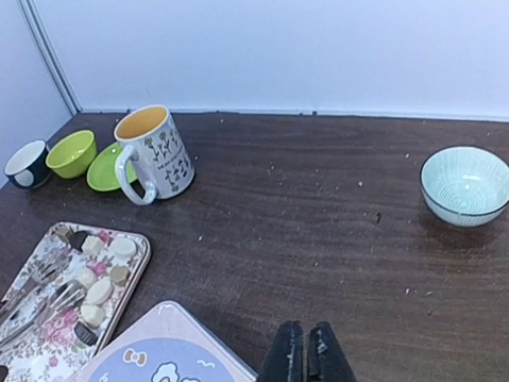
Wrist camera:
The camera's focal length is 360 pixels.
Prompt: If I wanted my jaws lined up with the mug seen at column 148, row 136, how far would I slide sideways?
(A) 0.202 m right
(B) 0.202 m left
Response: (B)

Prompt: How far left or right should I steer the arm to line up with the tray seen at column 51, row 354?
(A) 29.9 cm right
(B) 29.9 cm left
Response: (B)

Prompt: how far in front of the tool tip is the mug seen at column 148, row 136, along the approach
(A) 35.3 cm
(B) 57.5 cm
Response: (A)

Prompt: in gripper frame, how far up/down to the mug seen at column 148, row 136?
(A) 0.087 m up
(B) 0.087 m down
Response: (B)

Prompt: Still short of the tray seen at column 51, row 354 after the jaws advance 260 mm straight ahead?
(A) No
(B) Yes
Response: (A)

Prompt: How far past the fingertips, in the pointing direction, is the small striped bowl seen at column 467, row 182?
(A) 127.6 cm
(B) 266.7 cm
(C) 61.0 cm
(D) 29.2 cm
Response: (D)

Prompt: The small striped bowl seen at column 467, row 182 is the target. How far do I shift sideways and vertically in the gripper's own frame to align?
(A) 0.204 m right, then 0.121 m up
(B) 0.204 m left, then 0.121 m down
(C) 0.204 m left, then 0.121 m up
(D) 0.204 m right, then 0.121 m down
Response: (D)

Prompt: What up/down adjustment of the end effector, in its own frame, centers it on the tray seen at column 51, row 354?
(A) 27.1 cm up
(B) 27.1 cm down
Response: (B)

